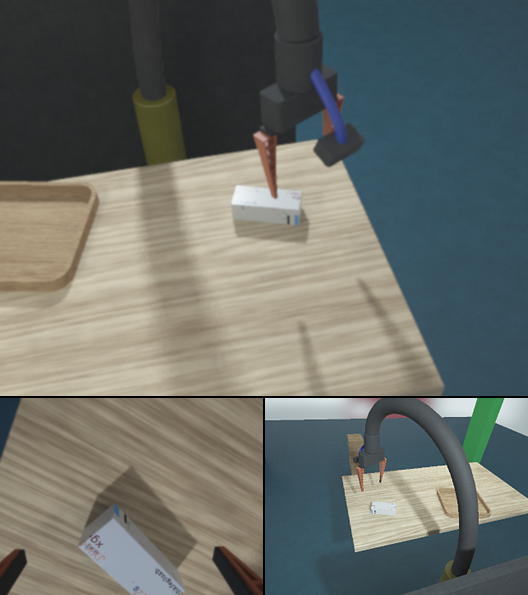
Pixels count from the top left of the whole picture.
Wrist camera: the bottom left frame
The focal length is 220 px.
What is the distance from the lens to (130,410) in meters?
0.200

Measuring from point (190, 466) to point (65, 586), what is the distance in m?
0.201

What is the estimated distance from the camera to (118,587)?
26.3cm

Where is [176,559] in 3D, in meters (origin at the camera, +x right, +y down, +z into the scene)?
(0.053, 0.075, 0.254)

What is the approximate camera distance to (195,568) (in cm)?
25.9

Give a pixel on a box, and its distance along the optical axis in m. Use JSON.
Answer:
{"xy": [131, 558], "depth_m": 0.208}

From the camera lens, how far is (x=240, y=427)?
21.0 cm

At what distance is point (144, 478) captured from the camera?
221 mm

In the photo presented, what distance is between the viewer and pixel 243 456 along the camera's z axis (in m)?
0.219

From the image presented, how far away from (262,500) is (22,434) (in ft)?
0.827

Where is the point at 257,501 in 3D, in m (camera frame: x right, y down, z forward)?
(0.135, 0.006, 0.236)

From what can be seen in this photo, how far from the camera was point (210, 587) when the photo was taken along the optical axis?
27.0cm

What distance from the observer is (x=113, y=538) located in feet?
0.654

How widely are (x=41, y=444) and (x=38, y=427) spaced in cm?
1.5
